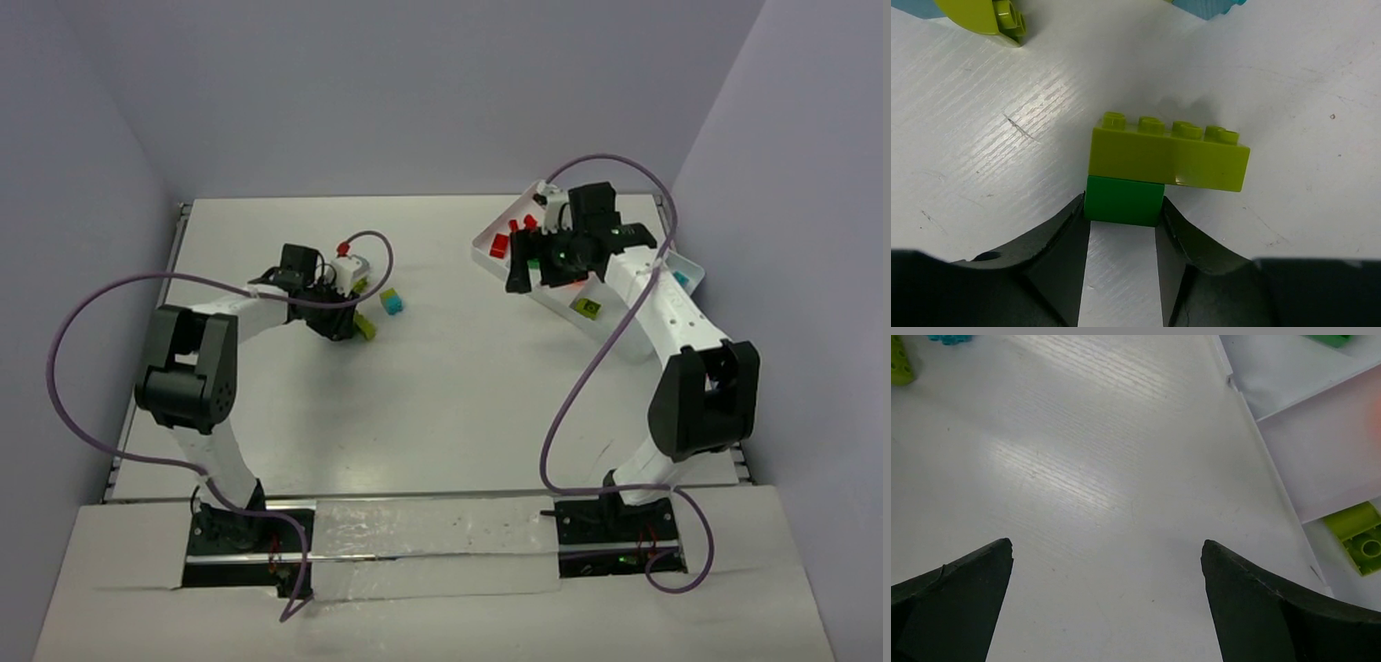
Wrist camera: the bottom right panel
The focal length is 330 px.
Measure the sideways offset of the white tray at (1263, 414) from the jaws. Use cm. right 11.7
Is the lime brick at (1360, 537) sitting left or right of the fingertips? right
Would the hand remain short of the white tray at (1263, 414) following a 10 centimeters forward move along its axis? Yes.
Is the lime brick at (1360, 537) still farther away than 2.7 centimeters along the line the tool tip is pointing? Yes.
